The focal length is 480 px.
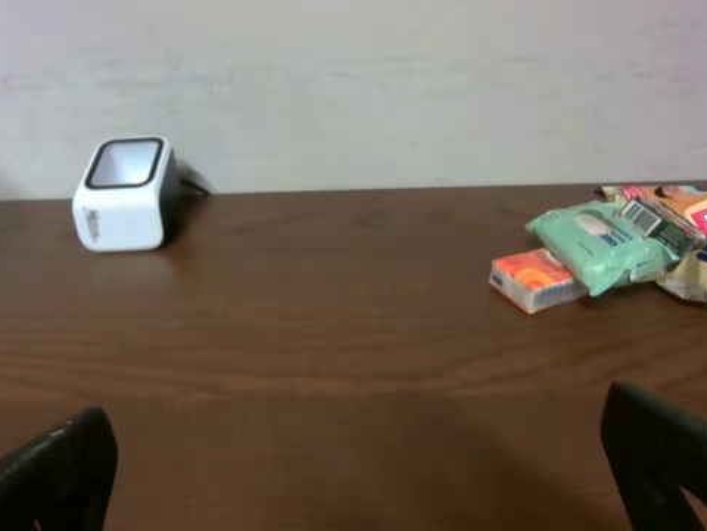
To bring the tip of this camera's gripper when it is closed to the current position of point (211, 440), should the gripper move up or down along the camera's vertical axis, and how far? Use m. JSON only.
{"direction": "down", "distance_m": 0.074}

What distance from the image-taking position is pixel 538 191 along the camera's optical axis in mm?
602

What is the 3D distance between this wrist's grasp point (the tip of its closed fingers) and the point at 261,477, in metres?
0.20

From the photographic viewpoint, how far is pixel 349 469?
0.903 feet

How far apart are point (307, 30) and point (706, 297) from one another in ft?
1.50

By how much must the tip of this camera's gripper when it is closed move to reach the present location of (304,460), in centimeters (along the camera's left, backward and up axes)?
(2.7, -18.6, -8.0)

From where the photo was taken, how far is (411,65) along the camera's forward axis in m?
0.54

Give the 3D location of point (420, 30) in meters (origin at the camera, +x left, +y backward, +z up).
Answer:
(-0.074, -0.525, 0.259)

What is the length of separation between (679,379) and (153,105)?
58.3 cm

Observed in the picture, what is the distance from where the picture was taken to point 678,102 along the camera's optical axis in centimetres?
57.3

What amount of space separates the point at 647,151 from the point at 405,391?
1.610 feet

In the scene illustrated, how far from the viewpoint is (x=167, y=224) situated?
505 millimetres

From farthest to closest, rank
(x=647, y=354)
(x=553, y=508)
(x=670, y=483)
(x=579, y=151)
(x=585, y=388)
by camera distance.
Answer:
(x=579, y=151) > (x=647, y=354) > (x=585, y=388) > (x=553, y=508) > (x=670, y=483)

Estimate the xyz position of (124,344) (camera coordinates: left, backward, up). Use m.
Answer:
(0.181, -0.373, -0.062)

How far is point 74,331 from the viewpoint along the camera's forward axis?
15.31 inches

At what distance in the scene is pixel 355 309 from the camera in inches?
15.92

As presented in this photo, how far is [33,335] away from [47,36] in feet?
1.16

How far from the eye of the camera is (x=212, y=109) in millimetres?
566

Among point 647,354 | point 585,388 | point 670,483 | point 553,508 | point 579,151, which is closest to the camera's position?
point 670,483

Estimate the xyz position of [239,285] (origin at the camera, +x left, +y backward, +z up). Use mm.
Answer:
(106, -440, -18)

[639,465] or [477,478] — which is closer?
[639,465]

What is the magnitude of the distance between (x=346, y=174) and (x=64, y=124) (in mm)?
354

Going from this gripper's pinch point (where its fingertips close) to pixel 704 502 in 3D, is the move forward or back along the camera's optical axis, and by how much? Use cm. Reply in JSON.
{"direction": "back", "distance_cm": 2.8}

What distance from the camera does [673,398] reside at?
31.1 centimetres

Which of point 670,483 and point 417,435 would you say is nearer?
point 670,483

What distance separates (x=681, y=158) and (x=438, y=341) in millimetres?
469

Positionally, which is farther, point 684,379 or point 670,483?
point 684,379
